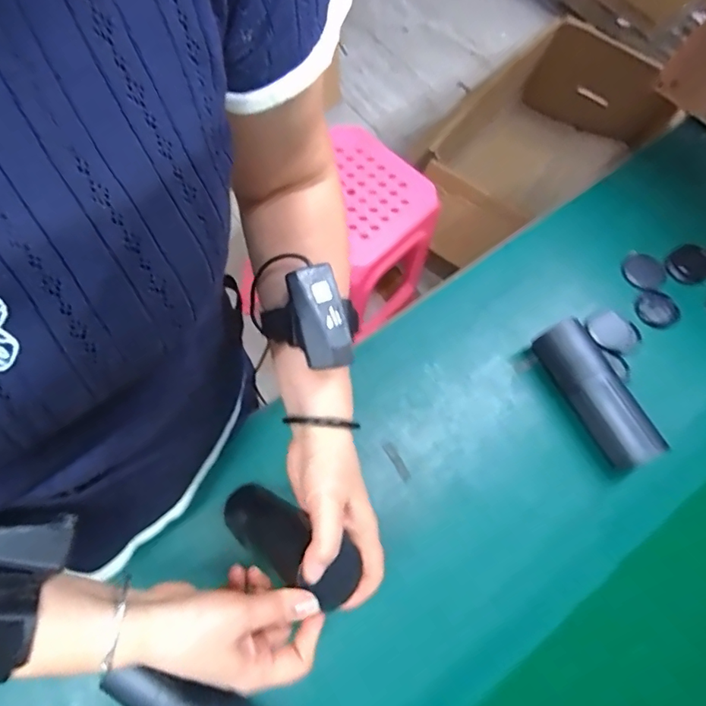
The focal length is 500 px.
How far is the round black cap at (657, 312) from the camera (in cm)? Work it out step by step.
Edge pixels: (634, 309), (679, 309)
Physical size ≈ 5.6 cm
Size in pixels = 679 - 634 = 45 px
Depth = focal length · physical size / size in pixels = 500 · 5.6 / 45 = 62.2 cm
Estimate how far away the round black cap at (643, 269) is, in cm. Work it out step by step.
Edge pixels: (621, 271), (666, 271)
Physical size ≈ 5.7 cm
Size in pixels = 666 - 621 = 45 px
Depth = focal length · physical size / size in pixels = 500 · 5.7 / 45 = 63.3 cm
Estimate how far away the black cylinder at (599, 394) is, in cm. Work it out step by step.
Edge pixels: (552, 326), (645, 462)
Physical size ≈ 18.3 cm
Size in pixels = √((645 - 552)² + (462 - 326)²) = 165 px
Depth = focal length · physical size / size in pixels = 500 · 18.3 / 165 = 55.5 cm
